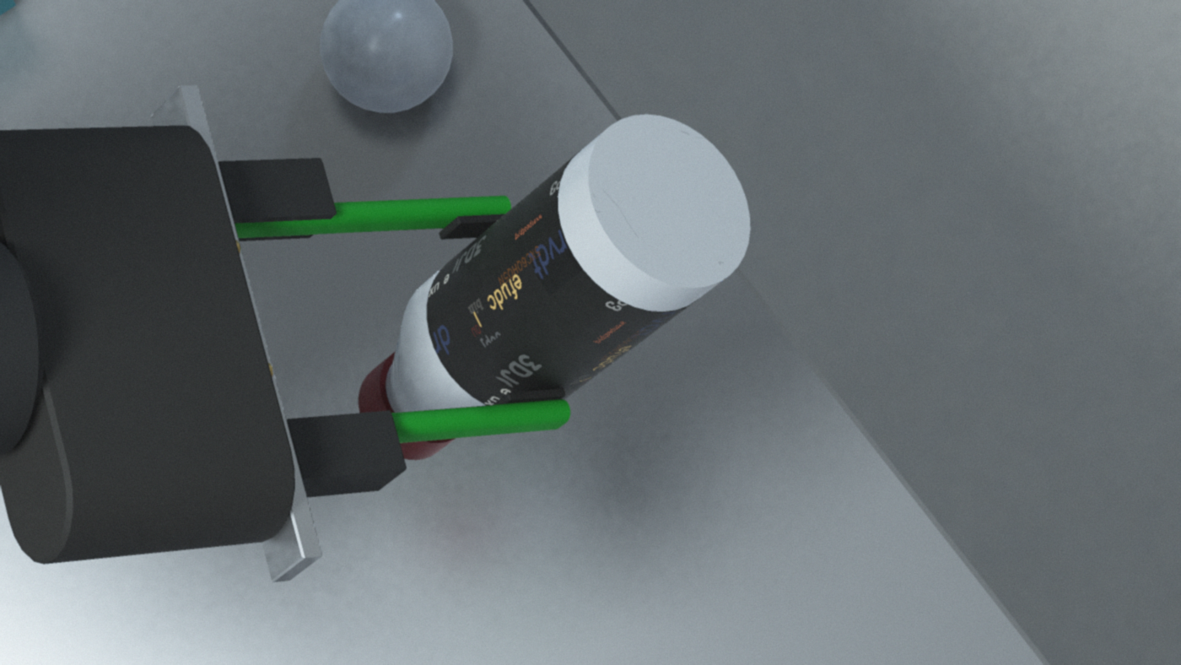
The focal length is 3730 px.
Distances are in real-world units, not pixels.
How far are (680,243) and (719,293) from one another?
0.259 metres

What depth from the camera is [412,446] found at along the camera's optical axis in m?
1.052

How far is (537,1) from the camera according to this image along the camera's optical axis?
187.7cm

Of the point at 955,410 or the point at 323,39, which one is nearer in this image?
the point at 323,39

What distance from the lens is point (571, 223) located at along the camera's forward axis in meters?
0.951

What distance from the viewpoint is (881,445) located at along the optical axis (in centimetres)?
183.3

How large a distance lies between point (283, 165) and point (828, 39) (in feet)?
3.022

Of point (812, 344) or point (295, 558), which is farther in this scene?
point (812, 344)

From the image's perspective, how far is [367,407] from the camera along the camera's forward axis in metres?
1.054

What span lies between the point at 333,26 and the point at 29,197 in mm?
285

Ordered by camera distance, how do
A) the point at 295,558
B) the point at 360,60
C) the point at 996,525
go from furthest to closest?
the point at 996,525
the point at 360,60
the point at 295,558

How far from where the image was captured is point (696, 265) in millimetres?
953

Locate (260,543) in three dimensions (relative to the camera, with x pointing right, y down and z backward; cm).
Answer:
(-10.6, 6.8, -119.7)

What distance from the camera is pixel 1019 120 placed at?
6.112 ft

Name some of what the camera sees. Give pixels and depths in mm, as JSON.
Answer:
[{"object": "bottle", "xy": [569, 275], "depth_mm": 957}]

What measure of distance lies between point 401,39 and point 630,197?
0.251 m

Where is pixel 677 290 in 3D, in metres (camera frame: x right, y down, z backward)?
(0.022, -0.011, -0.949)

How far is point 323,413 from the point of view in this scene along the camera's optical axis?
1205 millimetres
